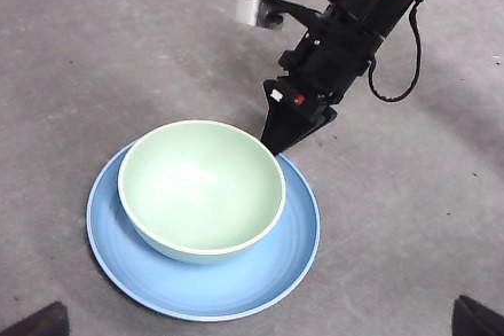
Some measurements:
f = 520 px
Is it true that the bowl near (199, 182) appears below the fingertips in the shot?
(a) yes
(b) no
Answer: b
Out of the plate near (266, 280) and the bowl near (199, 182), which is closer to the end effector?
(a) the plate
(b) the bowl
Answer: a
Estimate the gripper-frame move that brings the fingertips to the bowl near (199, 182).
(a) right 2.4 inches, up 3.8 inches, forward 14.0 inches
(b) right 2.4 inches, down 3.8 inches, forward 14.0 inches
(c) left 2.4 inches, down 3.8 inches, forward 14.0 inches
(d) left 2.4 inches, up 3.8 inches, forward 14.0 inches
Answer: c
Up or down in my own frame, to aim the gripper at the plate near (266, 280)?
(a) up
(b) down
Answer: b
